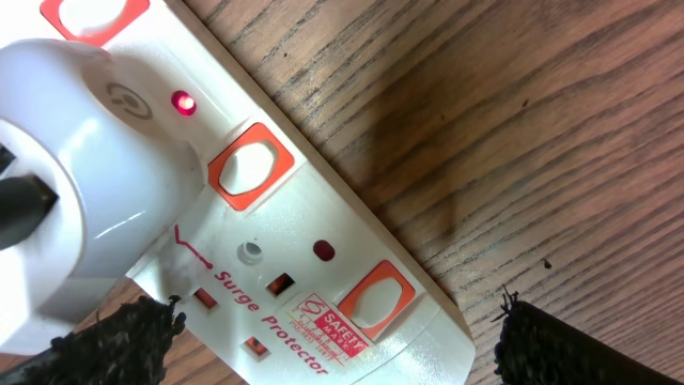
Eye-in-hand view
how far is the red light located at <184, 103> in front of gripper along the direction its pointing
Measure in millimetres. Just the number.
Answer: 19
What side-to-side motion aligns the claw with the red light located at <184, 103> in millimetres? Just the number. Count right as positive.
Answer: -40
How far above or below the gripper's pointing line does the red light located at <184, 103> sit in the in-hand camera in millimetres? Just the number. Use signs: + is up.
Answer: 55
